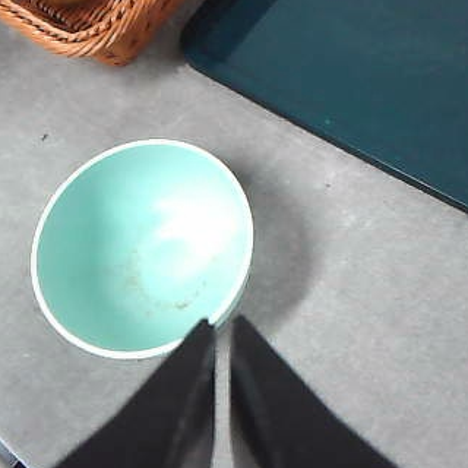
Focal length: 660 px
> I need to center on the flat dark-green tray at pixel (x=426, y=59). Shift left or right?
Right.
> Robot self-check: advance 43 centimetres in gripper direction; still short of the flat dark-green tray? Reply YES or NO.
NO.
